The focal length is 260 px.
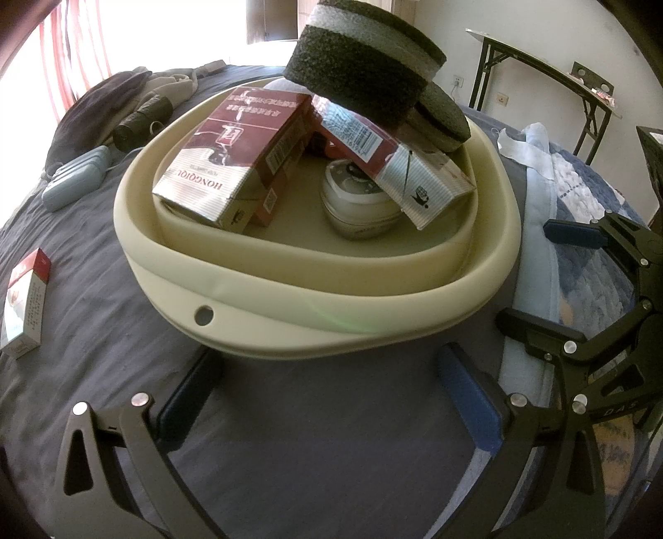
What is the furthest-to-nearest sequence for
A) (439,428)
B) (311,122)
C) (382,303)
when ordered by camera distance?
(311,122) > (439,428) > (382,303)

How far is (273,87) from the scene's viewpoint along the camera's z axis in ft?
0.48

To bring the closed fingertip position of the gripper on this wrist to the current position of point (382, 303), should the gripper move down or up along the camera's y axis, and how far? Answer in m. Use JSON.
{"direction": "up", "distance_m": 0.025}

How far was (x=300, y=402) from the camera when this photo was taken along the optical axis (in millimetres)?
100

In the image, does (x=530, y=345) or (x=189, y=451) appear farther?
(x=530, y=345)

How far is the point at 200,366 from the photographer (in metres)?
0.08

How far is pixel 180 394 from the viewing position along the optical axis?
68 millimetres

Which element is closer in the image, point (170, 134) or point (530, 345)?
point (530, 345)

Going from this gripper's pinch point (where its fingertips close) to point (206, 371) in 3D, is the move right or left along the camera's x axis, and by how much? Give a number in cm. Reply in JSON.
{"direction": "left", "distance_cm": 5.0}

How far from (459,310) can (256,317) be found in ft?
0.21

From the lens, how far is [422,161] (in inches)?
3.69

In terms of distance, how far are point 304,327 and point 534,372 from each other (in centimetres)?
13.6

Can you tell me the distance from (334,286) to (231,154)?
72 mm

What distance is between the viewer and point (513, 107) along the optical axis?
3.441 ft

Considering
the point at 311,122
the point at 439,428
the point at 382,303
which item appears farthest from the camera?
the point at 311,122

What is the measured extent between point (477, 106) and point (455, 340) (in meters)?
1.74

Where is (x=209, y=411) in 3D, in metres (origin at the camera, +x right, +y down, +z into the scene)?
(-0.055, 0.064, 0.093)

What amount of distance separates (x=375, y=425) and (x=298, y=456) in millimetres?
36

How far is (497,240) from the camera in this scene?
99 mm

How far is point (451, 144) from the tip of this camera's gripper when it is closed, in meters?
0.14

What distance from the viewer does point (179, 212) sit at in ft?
0.32

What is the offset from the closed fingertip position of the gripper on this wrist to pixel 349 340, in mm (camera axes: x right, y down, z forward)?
(5, -15, -59)

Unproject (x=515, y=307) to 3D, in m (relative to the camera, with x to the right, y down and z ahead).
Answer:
(0.115, 0.023, 0.128)

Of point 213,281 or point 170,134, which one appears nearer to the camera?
point 213,281

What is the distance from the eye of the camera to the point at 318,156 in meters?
0.15

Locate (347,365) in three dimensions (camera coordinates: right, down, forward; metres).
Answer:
(0.007, 0.043, 0.111)

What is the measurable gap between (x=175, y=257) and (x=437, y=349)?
0.12 m
